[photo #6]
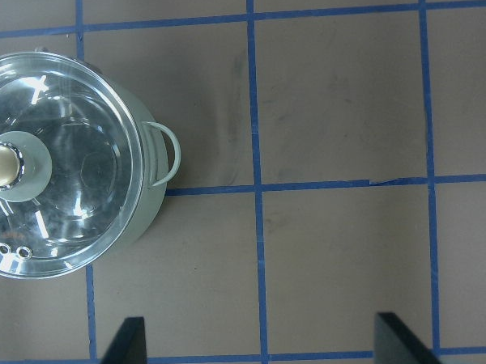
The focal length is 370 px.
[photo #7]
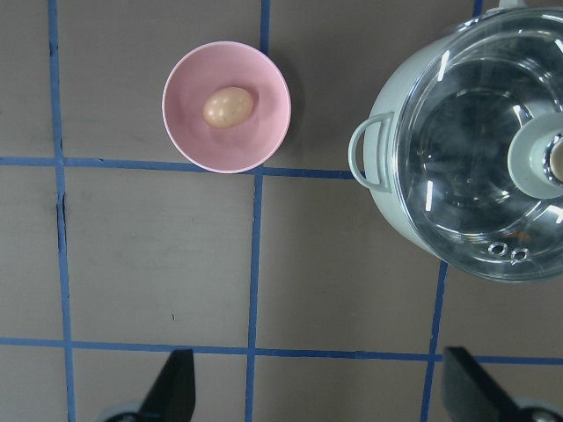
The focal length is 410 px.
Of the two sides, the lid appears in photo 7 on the right.
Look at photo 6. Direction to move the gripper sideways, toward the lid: left.
